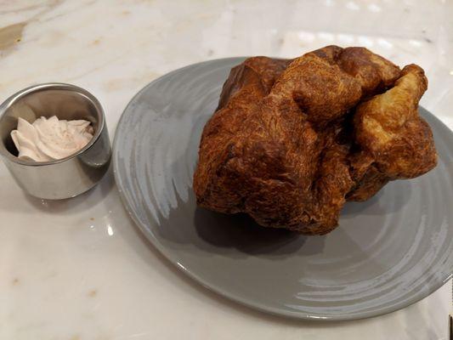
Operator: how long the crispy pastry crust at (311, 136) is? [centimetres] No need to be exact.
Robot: 13cm
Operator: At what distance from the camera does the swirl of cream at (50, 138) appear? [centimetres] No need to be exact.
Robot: 41cm
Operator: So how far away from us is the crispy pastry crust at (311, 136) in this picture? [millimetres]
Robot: 362mm
